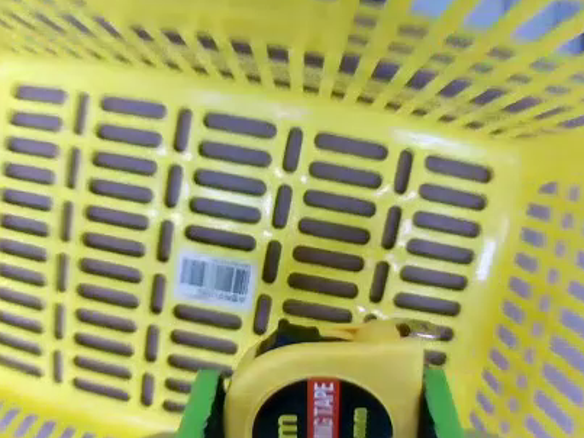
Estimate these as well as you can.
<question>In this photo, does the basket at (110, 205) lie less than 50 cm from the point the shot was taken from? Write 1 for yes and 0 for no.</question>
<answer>1</answer>
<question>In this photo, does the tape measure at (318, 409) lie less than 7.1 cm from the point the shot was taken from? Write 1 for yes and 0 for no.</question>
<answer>0</answer>
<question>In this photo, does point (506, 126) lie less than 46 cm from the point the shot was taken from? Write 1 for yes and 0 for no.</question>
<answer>1</answer>
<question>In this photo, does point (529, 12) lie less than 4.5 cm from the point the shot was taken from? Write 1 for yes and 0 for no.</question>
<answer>0</answer>
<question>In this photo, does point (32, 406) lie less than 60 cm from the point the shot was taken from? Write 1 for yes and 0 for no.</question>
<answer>1</answer>
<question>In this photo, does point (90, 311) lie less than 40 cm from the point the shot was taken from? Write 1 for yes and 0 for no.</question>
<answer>1</answer>
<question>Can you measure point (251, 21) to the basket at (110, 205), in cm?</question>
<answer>14.6 cm</answer>
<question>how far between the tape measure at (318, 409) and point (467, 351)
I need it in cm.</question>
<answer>15.9 cm</answer>
